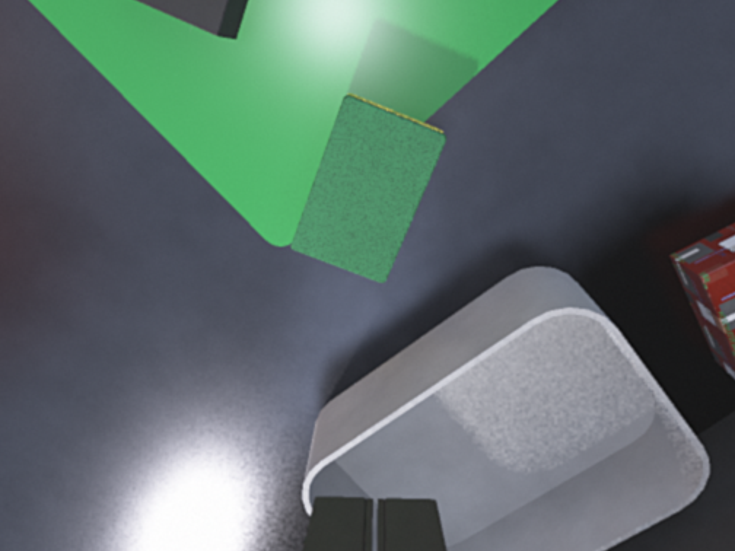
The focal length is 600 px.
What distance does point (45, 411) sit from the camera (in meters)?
0.476

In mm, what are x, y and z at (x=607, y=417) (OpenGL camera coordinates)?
(183, -109, -458)

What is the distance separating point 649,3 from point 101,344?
1.435ft

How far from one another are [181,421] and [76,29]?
0.288 m

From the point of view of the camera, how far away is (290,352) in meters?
0.452

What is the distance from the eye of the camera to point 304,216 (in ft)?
1.281

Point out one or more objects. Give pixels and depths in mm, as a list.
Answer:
- bin [514,438]: 467 mm
- sponge [368,188]: 384 mm

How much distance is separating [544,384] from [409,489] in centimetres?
14.0

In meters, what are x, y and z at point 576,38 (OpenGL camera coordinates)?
(0.128, 0.144, -0.377)

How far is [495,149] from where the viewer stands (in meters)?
0.399

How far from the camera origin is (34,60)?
0.390 m

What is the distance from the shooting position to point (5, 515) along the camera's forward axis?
511mm

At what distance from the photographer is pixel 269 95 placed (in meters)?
0.392

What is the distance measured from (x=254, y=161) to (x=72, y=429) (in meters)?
0.270

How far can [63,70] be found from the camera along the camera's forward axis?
391mm
